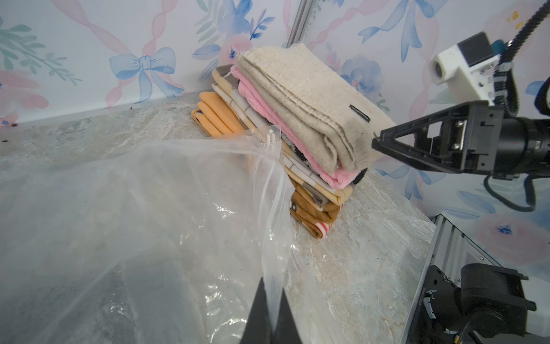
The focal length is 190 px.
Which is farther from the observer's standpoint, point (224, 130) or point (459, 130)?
point (224, 130)

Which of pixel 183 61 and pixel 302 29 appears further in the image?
pixel 302 29

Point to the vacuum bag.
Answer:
[133, 208]

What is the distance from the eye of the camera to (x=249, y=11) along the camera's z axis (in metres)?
0.55

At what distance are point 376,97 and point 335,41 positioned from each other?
223 millimetres

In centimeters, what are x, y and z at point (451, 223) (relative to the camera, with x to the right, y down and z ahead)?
(54.0, 13.6, 57.6)

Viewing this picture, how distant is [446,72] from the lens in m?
0.23

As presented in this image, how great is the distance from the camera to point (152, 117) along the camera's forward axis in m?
0.46

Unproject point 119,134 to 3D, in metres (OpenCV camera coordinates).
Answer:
(-0.322, -0.081, 0.408)

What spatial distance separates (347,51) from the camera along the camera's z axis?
0.62 m

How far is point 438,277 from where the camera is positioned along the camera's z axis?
43.7cm

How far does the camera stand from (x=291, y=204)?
40.4 cm

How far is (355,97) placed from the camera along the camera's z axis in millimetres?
426

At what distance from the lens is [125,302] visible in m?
0.26

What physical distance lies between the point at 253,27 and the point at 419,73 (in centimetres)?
48.6

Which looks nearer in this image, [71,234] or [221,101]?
[71,234]

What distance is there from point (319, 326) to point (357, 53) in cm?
68.3

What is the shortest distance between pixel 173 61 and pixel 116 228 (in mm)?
402
